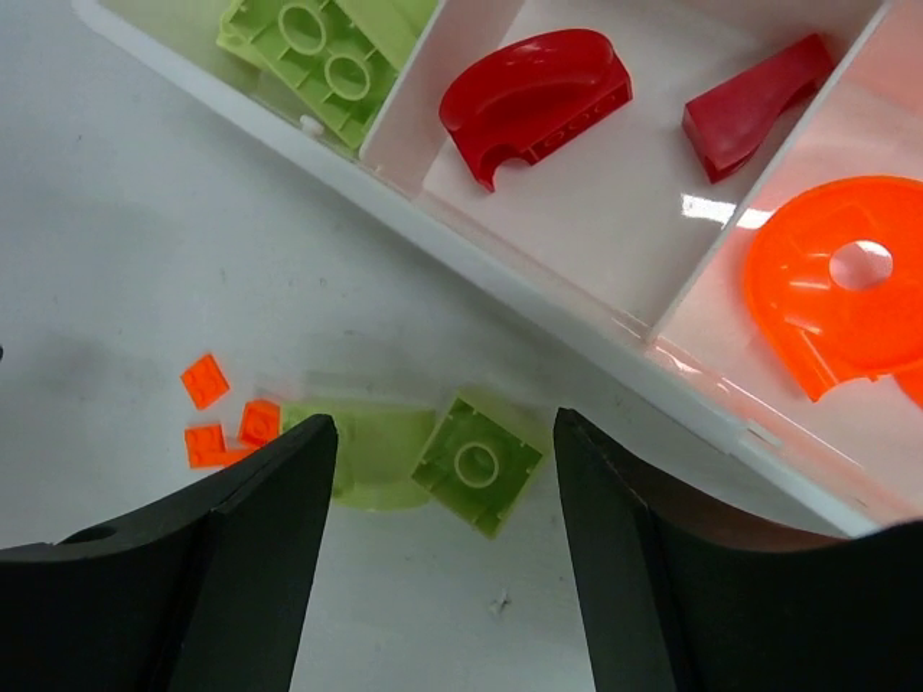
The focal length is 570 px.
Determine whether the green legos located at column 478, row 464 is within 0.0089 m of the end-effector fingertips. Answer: no
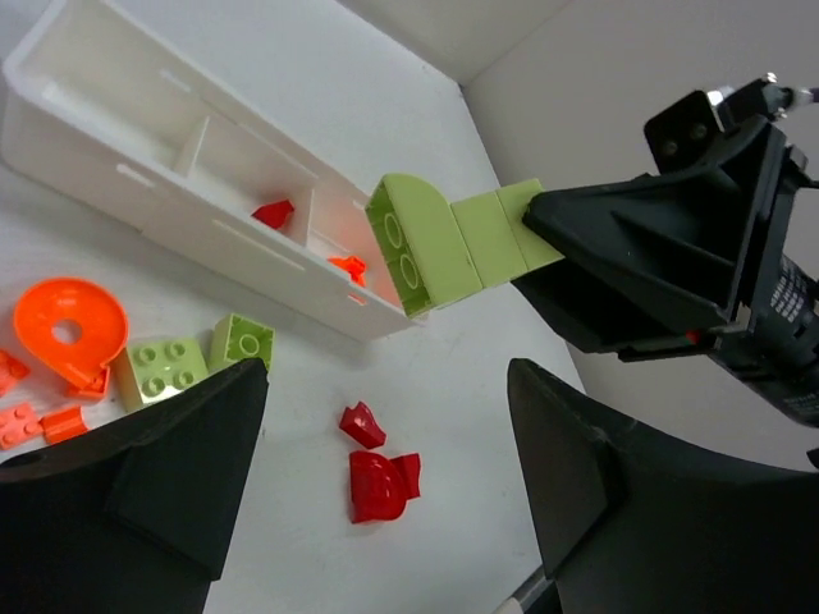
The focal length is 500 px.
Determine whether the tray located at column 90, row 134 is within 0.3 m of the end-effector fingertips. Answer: yes
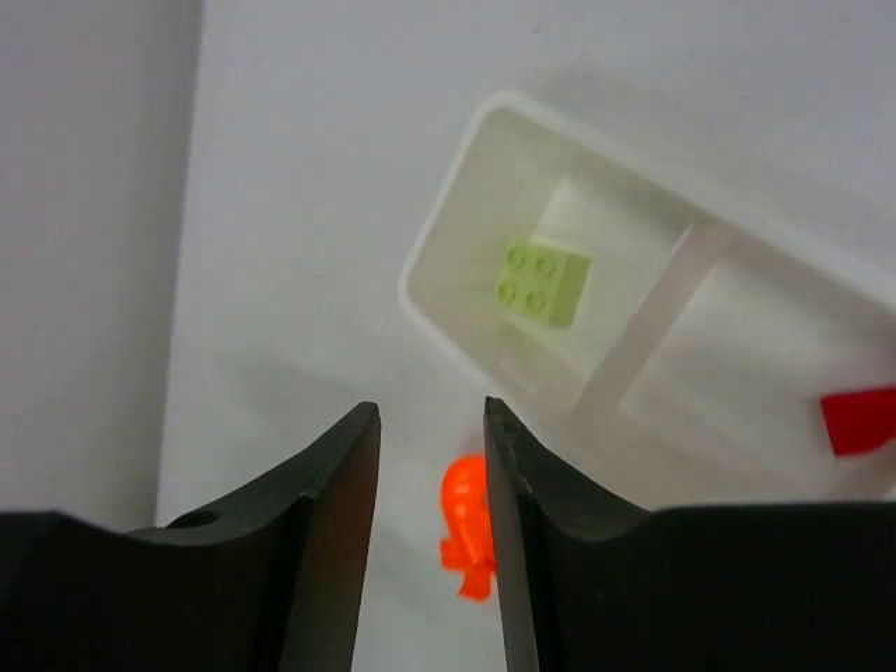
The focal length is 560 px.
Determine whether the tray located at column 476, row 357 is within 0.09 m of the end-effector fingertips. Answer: yes
